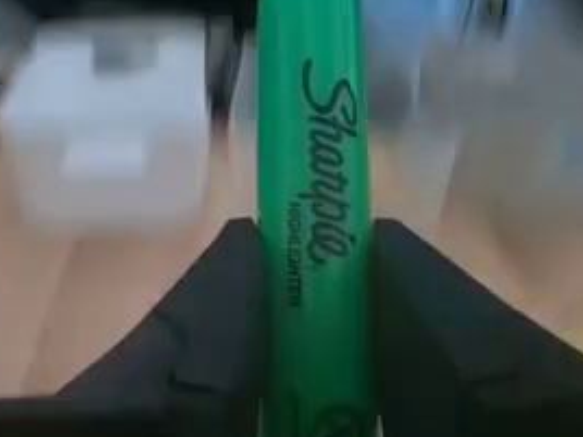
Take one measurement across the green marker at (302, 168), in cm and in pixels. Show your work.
Real size ~ 1.5 cm
Edges: (259, 169), (366, 168)
Size in pixels = sqrt((366 - 259)**2 + (169 - 168)**2) = 107 px
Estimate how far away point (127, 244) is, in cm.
45.4
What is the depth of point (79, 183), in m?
0.449
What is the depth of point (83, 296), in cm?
40.4
